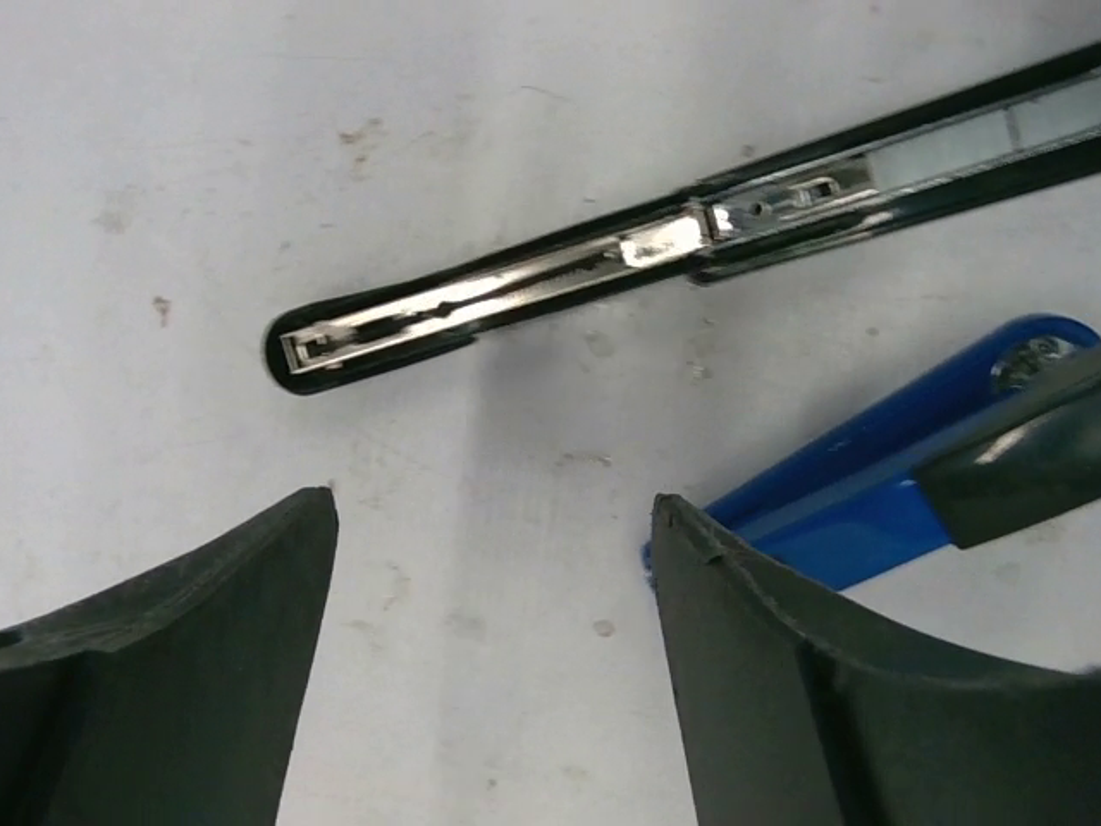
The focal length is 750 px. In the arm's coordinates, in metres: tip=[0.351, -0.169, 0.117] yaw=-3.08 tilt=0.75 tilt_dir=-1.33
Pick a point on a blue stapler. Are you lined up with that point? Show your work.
Blue stapler: at (1055, 413)
Going straight down, the gripper lands at: (556, 425)
Offset right in the picture ≈ 0.124 m
Offset up in the picture ≈ 0.016 m
Picture right, in the arm's axes = (cos(yaw), sin(yaw)) = (cos(-3.08), sin(-3.08)) = (-0.998, -0.062)
Picture up, in the arm's axes = (-sin(yaw), cos(yaw)) = (0.062, -0.998)
Move = offset right × picture right + offset up × picture up = 0.124 × (-0.998, -0.062) + 0.016 × (0.062, -0.998) = (-0.123, -0.024) m
New position = tip + move = (0.351, -0.169) + (-0.123, -0.024) = (0.228, -0.193) m
Length of the move = √((-0.123)² + (-0.024)²) = 0.125 m
Lined up (within 0.02 m)? 0.125 ≥ 0.02, so no
